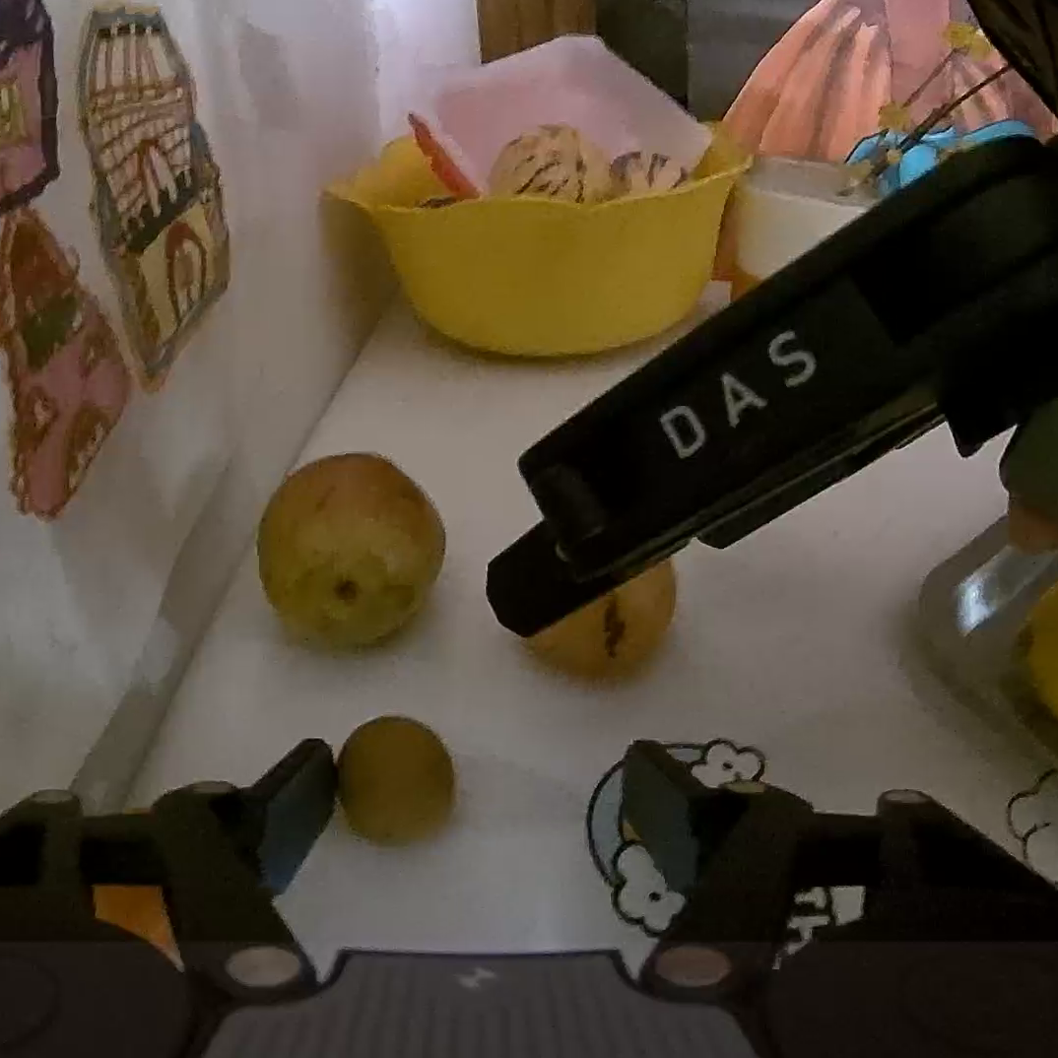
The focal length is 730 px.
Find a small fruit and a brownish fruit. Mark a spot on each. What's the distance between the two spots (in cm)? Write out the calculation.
Small fruit: pixel (349, 536), depth ≈ 18.0 cm
Brownish fruit: pixel (606, 642), depth ≈ 18.3 cm
Difference in the image plane ≈ 7.0 cm
Depth difference = 18.3 - 18.0 = 0.3 cm
Distance = √(difference in the image plane² + depth difference²) = √(7.0² + 0.3²) = 7.0 cm
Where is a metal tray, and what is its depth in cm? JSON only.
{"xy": [977, 598], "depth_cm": 19.7}
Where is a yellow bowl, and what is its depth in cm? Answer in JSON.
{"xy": [501, 273], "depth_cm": 29.8}
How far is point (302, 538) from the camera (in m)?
0.18
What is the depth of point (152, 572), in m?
0.17
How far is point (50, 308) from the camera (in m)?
0.12
